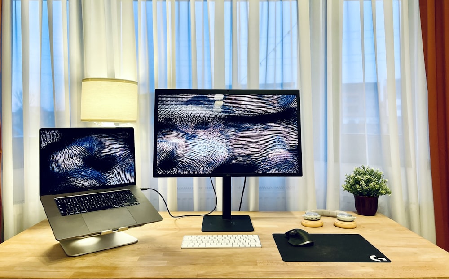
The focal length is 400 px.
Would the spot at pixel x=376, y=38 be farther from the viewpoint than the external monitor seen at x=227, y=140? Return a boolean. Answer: true
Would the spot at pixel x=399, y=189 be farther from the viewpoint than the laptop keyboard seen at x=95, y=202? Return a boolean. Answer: true
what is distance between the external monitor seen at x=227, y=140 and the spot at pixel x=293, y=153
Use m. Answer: 0.27 m
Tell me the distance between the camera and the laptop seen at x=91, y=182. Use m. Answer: 1.51 m
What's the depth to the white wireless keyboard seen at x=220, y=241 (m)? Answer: 1.39 m
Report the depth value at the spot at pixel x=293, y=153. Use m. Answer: 1.59 m
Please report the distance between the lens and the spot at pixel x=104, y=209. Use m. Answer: 1.44 m
